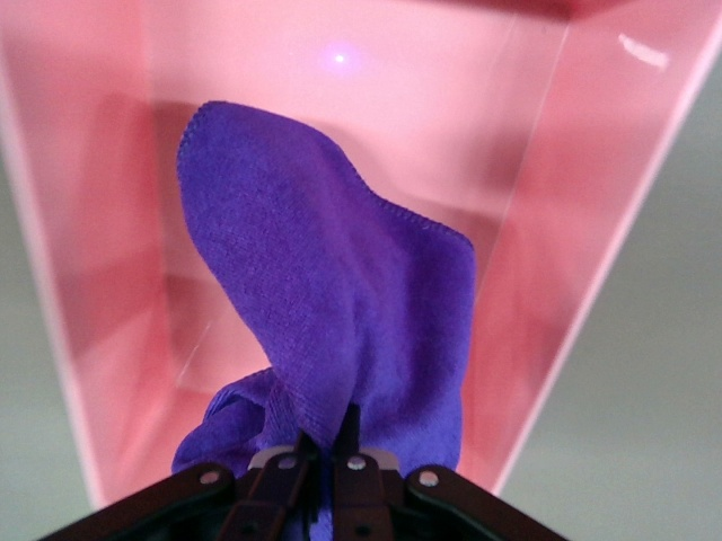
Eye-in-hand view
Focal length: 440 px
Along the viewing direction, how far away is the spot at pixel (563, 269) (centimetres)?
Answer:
21.0 cm.
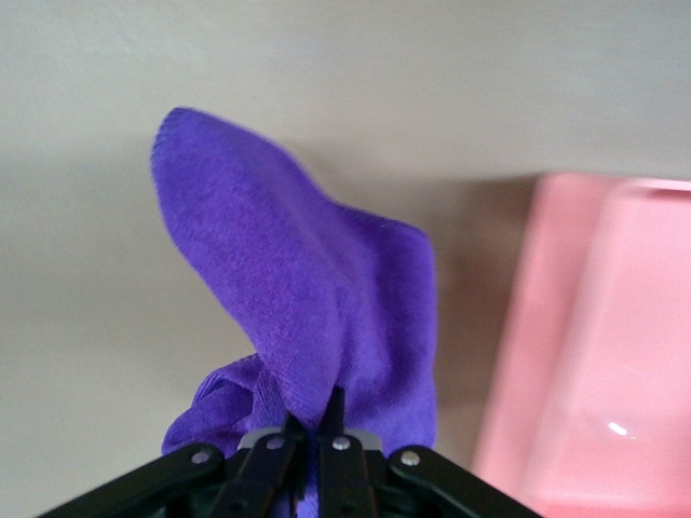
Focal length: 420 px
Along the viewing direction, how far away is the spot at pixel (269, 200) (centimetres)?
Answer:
15.4 cm.
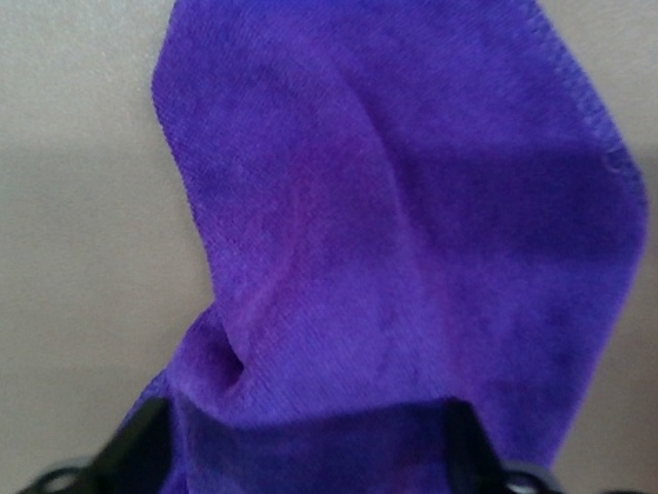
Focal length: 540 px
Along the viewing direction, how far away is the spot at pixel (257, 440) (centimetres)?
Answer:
13.8 cm.
